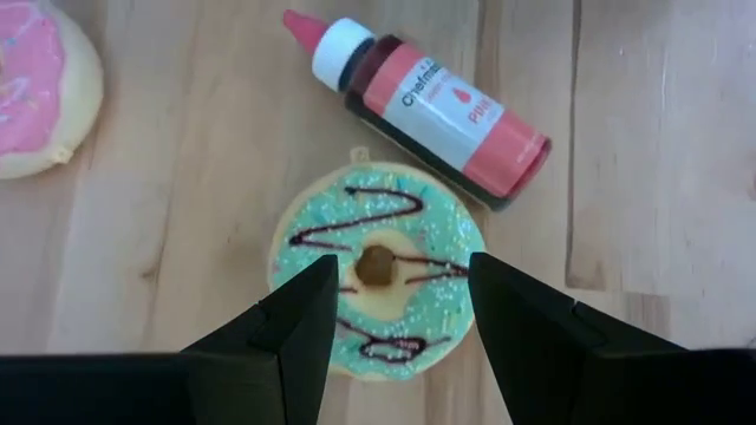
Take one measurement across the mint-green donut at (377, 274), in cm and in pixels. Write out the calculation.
True size ~ 7.2 cm
Opposite edges: (324, 189), (448, 352)
Size in the image = sqrt((448 - 324)**2 + (352 - 189)**2) = 205 px
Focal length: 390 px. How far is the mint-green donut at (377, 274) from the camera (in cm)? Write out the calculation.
Distance from the camera = focal length * true size / size in the image = 390 * 7.2 / 205 = 13.7 cm
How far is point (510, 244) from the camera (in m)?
0.162
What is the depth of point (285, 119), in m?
0.173
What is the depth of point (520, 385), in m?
0.078
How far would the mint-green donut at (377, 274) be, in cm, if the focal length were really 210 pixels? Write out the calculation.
Distance from the camera = focal length * true size / size in the image = 210 * 7.2 / 205 = 7.4 cm
